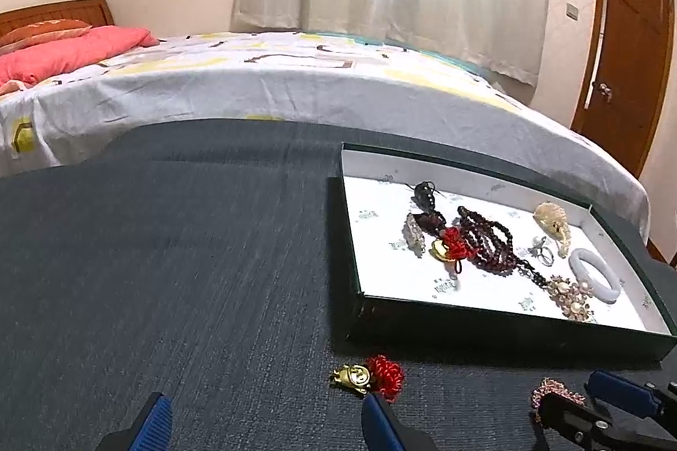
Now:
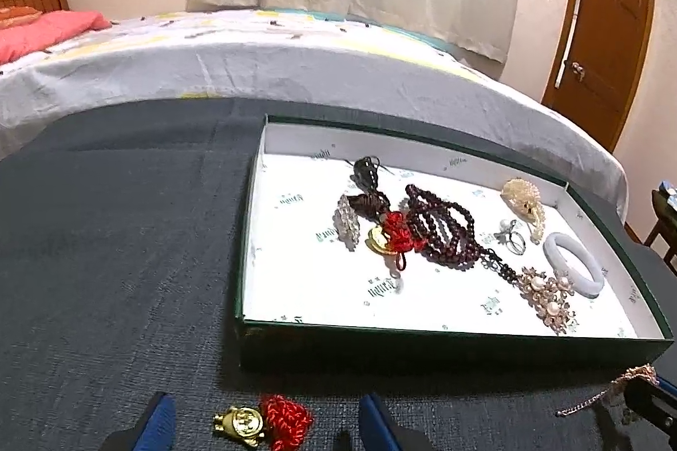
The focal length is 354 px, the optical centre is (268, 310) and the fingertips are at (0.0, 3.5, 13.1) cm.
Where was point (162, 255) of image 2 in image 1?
[268, 254]
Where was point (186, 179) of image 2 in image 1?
[274, 194]
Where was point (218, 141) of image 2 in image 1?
[291, 162]
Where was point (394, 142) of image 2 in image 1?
[446, 170]
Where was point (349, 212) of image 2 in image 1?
[416, 226]
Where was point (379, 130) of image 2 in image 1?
[433, 159]
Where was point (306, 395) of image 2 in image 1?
[396, 358]
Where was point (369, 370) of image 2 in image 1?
[441, 342]
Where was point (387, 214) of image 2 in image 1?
[445, 230]
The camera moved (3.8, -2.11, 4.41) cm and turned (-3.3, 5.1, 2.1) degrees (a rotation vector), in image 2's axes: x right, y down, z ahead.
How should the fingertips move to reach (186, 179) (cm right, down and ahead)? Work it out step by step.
In image 1: (274, 194)
Lens distortion: too large to triangulate
Depth ~ 24.9 cm
Right of the camera ~ -6.2 cm
Down from the camera ~ -9.9 cm
Offset = (right, down, depth) - fingertips = (-6.2, -9.9, 24.9) - (0.0, 3.5, 13.1) = (-6.2, -13.4, 11.8) cm
Would the fingertips close on that exact spot? no
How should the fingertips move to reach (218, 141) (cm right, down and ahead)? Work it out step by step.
In image 1: (291, 162)
Lens distortion: too large to triangulate
Depth ~ 30.6 cm
Right of the camera ~ -4.7 cm
Down from the camera ~ -16.1 cm
Offset = (right, down, depth) - fingertips = (-4.7, -16.1, 30.6) - (0.0, 3.5, 13.1) = (-4.7, -19.6, 17.5) cm
Would the fingertips close on that exact spot? no
